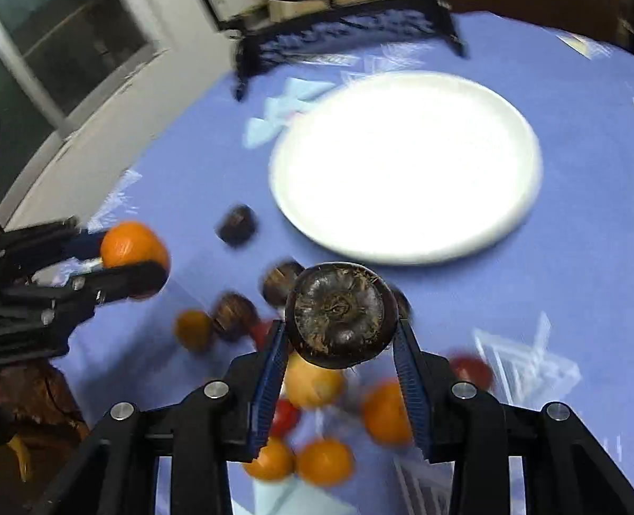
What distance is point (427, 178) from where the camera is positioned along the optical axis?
280 millimetres

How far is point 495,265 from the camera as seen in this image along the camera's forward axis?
0.22 meters

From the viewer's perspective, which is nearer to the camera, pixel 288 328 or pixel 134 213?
pixel 288 328

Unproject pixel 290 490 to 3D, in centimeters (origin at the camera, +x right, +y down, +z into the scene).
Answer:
(-2.2, 16.7, 18.8)

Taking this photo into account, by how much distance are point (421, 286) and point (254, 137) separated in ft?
1.01

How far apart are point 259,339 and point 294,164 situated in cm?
18.5

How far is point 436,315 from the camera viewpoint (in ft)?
0.73

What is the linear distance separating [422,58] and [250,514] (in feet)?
1.91

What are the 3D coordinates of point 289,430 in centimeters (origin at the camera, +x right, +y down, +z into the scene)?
(-2.1, 12.3, 20.7)

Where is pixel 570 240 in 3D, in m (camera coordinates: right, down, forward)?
(0.206, -0.013, 0.207)

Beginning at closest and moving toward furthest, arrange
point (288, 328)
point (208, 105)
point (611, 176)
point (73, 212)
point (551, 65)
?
point (288, 328) < point (611, 176) < point (551, 65) < point (208, 105) < point (73, 212)

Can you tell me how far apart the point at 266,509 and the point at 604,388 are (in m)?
0.26

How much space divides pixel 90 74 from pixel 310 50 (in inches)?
43.44

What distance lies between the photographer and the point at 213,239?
13.42 inches

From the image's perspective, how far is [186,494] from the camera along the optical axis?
0.148 feet

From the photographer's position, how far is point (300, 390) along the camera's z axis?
0.659ft

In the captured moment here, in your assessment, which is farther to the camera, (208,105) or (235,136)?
(208,105)

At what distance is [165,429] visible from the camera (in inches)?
2.61

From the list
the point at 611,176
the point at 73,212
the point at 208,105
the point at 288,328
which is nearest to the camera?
the point at 288,328

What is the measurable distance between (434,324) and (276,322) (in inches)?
5.88

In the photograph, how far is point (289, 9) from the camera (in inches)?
46.30

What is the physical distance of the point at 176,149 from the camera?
0.48m

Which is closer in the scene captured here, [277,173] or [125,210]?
[277,173]
